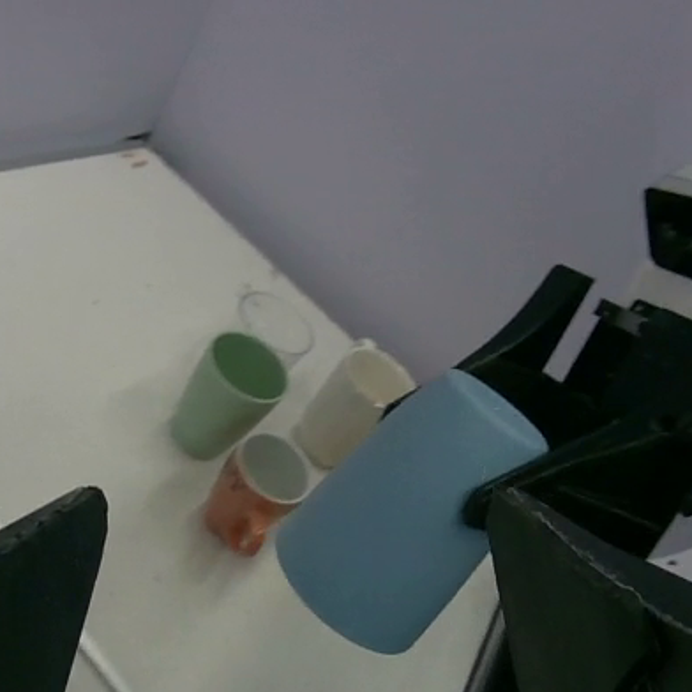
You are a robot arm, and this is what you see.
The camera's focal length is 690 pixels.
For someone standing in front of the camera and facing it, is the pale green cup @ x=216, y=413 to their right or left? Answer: right
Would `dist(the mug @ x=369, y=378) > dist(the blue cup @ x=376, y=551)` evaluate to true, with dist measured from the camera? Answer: yes
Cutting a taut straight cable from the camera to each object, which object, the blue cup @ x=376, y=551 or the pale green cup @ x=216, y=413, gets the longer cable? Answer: the pale green cup
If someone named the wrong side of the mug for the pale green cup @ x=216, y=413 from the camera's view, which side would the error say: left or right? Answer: right
